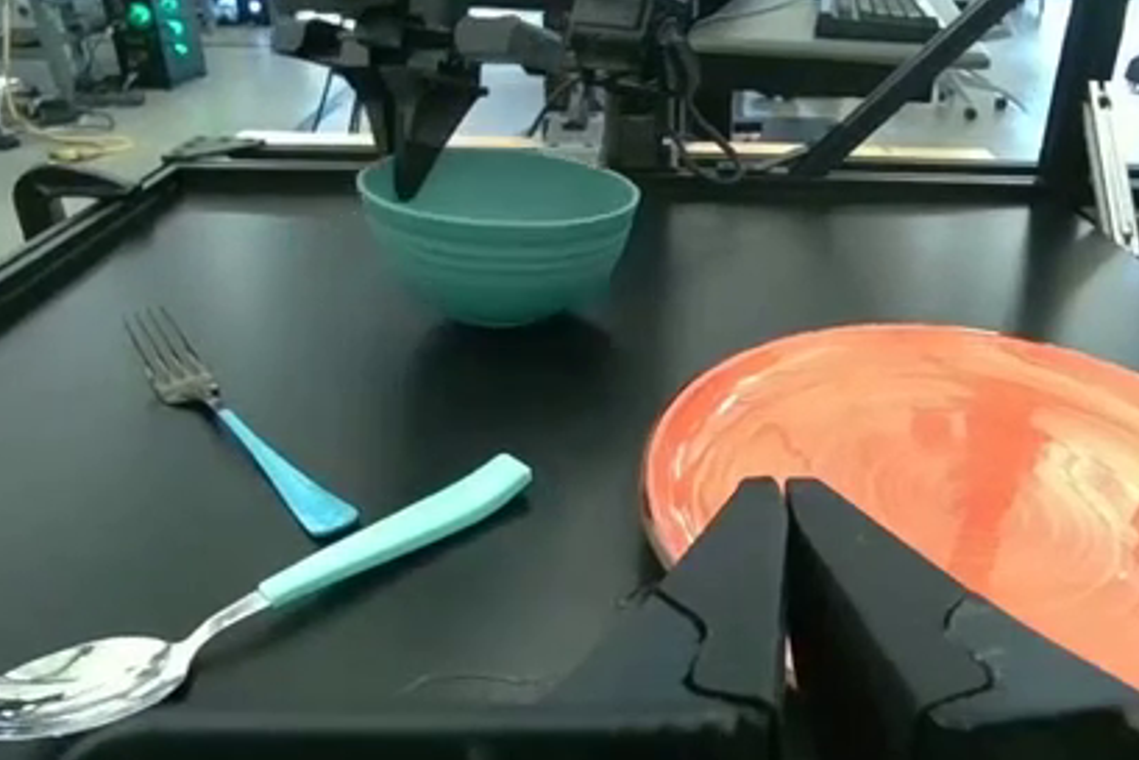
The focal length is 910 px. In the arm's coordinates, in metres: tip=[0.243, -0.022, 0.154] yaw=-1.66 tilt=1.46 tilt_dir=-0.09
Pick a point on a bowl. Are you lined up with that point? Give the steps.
Bowl: at (499, 235)
Spot straight below the gripper: below the image
Error right in the image ≈ -0.110 m
Error up in the image ≈ 0.331 m
Image right, in the arm's axes = (cos(yaw), sin(yaw)) = (cos(-1.66), sin(-1.66)) = (-0.089, -0.996)
Image up, in the arm's axes = (-sin(yaw), cos(yaw)) = (0.996, -0.089)
Move = error right * image right + error up * image up = -0.110 * (-0.089, -0.996) + 0.331 * (0.996, -0.089) = (0.339, 0.080) m
Target = tip + move = (0.243, -0.022) + (0.339, 0.080) = (0.582, 0.058) m
Distance to move = sqrt(0.339^2 + 0.080^2) = 0.348 m
Lined up (within 0.02 m)? 0.348 >= 0.02, so no
